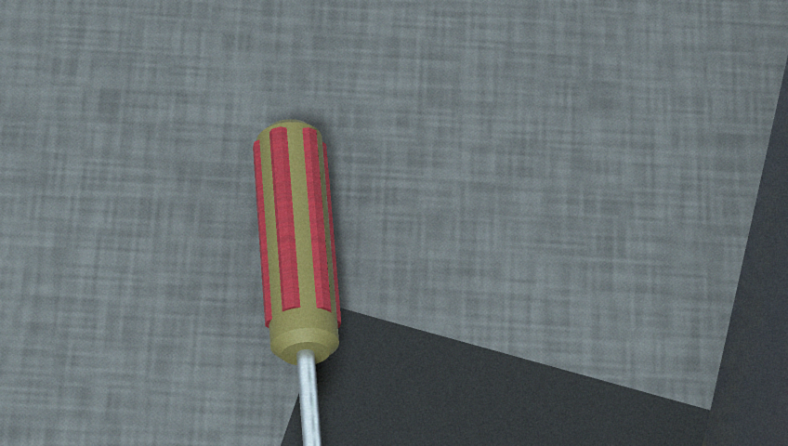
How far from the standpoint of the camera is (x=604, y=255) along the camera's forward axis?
36.19 inches

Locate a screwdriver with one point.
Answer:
[297, 255]

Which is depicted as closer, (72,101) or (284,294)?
(284,294)

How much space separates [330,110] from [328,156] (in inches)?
0.69

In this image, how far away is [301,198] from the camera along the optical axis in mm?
899

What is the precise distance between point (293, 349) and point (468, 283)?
0.209 ft

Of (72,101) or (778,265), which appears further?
(72,101)

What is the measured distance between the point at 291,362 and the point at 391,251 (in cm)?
5.3

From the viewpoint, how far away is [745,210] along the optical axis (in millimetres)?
930

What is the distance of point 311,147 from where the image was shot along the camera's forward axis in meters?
0.910

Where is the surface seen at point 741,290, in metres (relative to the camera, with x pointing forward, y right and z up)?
(0.525, 0.061, -0.012)

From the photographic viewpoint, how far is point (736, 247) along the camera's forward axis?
0.923 metres

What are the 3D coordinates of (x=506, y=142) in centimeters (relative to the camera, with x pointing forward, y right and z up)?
(93.9, 3.5, 2.5)

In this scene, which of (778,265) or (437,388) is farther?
(437,388)

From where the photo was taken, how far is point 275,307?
88.4 centimetres

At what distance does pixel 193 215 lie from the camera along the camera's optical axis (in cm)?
91.9

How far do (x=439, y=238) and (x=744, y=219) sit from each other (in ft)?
0.313

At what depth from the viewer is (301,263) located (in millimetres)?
887
